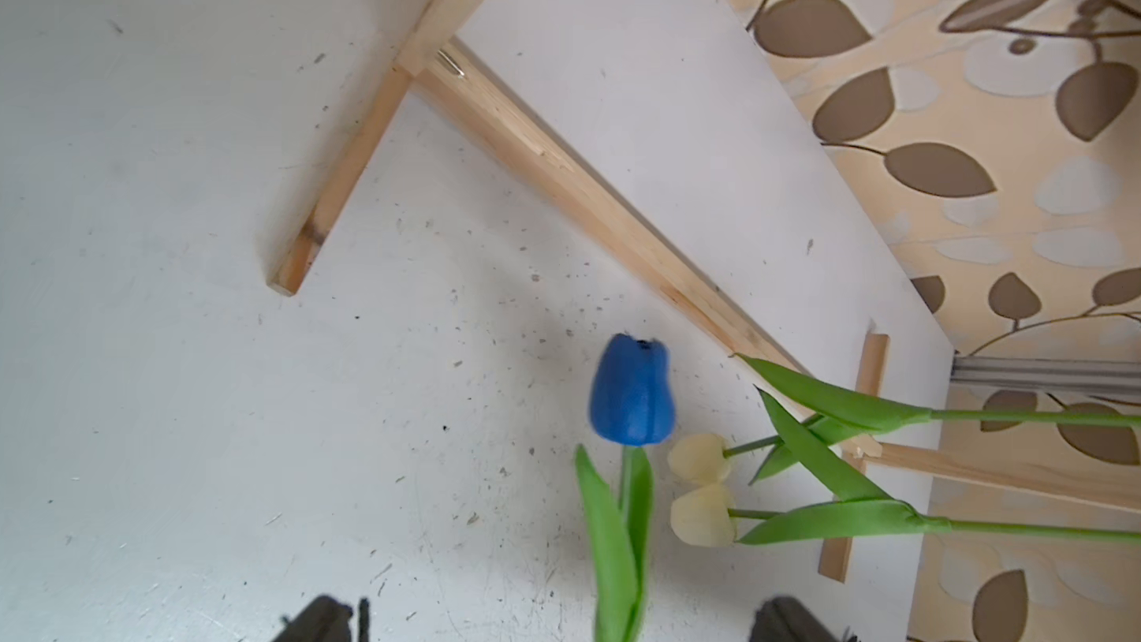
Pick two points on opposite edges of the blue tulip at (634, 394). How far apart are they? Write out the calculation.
True size ≈ 4.3 cm
Endpoints: (628, 444), (642, 341)
Size in pixels = √((642 - 628)² + (444 - 341)²) = 104 px
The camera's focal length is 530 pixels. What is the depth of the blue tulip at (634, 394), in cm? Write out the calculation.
Depth = focal length × true size / size in pixels = 530 × 4.3 / 104 = 21.9 cm
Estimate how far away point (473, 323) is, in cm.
32.8
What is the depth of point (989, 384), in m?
0.840
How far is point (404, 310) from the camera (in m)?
0.302
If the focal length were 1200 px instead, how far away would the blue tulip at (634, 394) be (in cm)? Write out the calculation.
Depth = focal length × true size / size in pixels = 1200 × 4.3 / 104 = 49.6 cm
